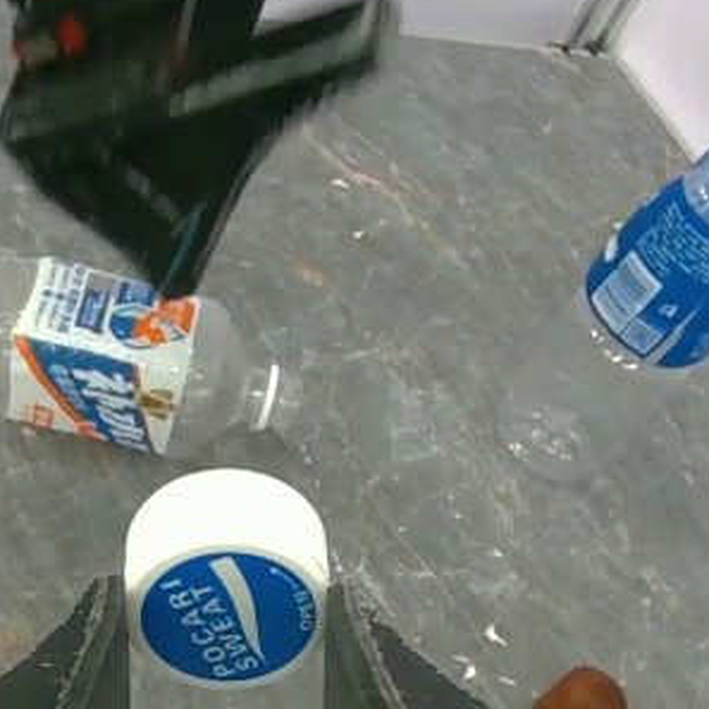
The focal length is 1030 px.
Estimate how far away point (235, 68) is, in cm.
24.0
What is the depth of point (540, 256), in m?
0.651
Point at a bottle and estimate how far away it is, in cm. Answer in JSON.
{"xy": [698, 251], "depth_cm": 41.2}
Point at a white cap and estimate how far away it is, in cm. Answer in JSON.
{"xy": [227, 550], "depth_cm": 13.5}
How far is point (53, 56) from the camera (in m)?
0.263
